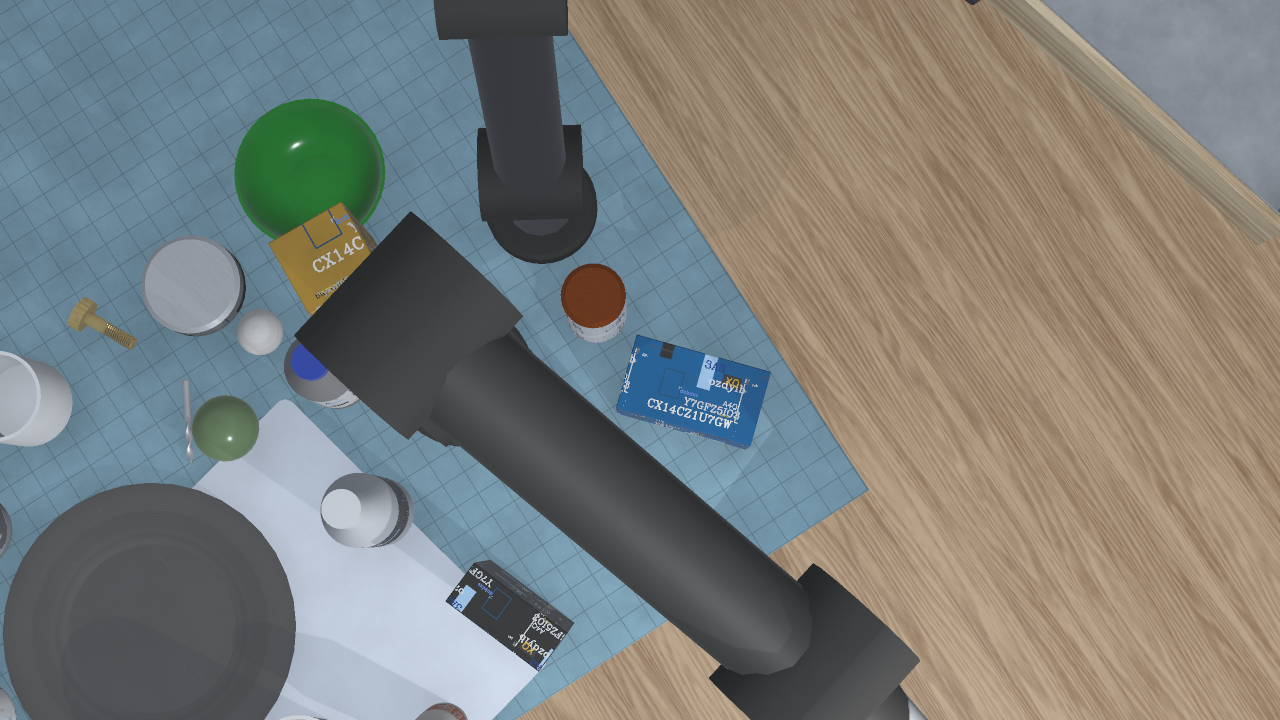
How far into the scene is the can at (594,302), counting from the camera? Answer in m.
Answer: 1.64 metres
Where along the depth axis is the plate at (149,612), counting from the camera? Answer in m.
Answer: 1.75 metres
Let me know the depth of the point at (522,636). Answer in m.
Answer: 1.57 metres
distance from camera to the point at (639,380)? Answer in m.
Answer: 1.69 metres
I need to know: is the point at (1124,475) over 3.3 metres from the camera?
Answer: No
What distance is there between the point at (639,380) and the plate at (149,612)? Answer in m.
Answer: 0.47 metres
camera to the point at (635,453) distance pls
Answer in m.
Answer: 1.25 metres
